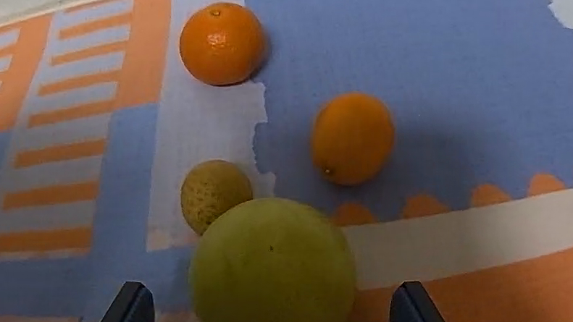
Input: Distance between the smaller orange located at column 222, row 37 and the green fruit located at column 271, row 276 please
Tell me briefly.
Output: About 4.7 inches apart.
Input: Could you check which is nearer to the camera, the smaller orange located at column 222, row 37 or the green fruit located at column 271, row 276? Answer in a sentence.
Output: The green fruit is closer to the camera.
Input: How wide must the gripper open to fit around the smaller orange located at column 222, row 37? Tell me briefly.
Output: Something like 1.5 inches.
